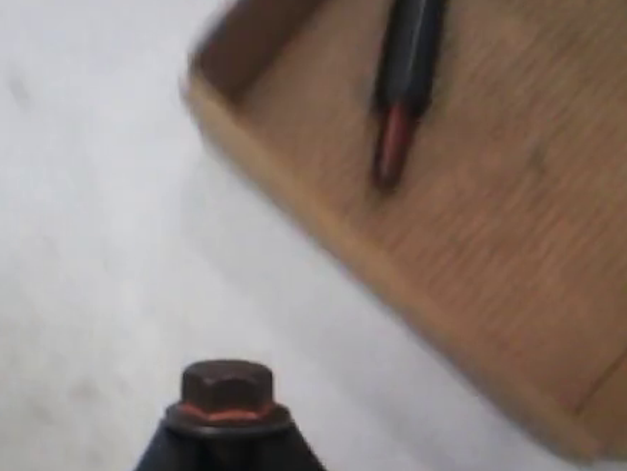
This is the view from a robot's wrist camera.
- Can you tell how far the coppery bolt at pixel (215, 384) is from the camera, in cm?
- 10.5 centimetres
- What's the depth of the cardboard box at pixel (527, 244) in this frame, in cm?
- 20.5 centimetres
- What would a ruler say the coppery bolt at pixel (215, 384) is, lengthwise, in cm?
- 1.4 centimetres
